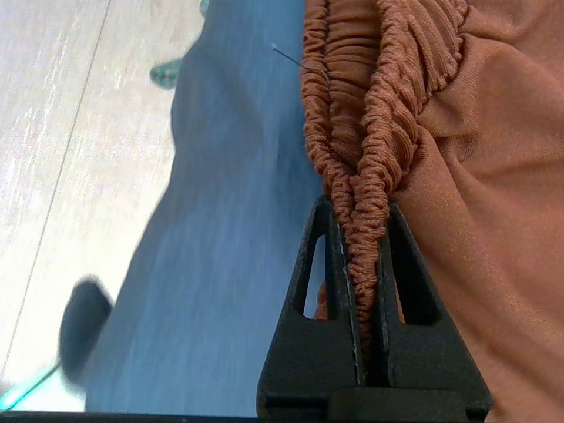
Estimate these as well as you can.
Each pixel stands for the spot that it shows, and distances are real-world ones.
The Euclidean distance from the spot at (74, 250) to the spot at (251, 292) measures 669 millimetres.
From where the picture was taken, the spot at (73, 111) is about 736 millimetres away.
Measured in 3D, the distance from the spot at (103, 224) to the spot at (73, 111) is 211 millimetres.
